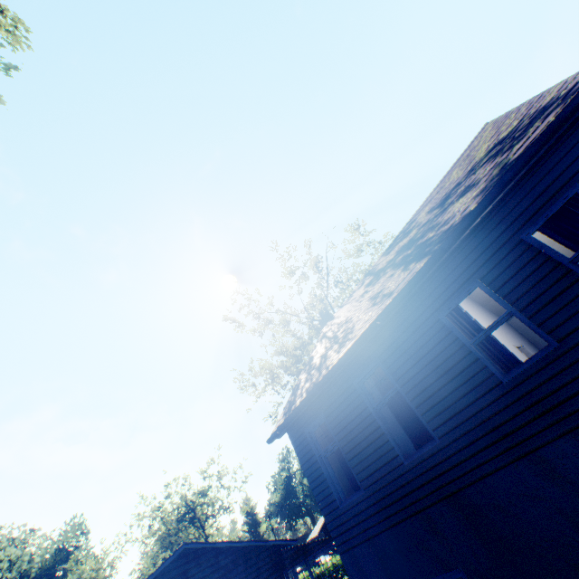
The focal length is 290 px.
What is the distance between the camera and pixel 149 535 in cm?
5191

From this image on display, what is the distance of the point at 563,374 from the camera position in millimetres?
4504

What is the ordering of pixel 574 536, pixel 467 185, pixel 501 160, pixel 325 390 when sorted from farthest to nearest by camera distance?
pixel 325 390, pixel 467 185, pixel 501 160, pixel 574 536

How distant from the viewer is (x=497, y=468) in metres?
5.04

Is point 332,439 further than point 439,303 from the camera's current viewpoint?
Yes

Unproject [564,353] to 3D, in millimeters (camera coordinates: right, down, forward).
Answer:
(4283, 995, 4516)

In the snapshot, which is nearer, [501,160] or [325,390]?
[501,160]

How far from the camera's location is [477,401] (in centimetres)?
536

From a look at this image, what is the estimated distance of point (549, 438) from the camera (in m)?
4.56

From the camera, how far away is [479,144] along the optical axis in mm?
8945

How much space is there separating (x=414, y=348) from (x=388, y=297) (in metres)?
1.34

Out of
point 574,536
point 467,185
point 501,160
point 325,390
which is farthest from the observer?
point 325,390

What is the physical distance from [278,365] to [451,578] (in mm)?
18615

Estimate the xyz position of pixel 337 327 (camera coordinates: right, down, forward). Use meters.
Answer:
(1.90, 1.47, 11.35)

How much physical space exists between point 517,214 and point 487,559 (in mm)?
6048

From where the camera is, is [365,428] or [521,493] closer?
[521,493]

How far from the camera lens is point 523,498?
4.73 m

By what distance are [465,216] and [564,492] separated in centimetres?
469

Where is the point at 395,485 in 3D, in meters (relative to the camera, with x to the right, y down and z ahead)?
(2.35, 4.33, 6.41)

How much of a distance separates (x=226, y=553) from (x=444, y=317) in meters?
18.2

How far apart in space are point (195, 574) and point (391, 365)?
16.3 m

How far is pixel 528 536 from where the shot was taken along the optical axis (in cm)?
464

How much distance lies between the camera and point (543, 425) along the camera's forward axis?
463cm
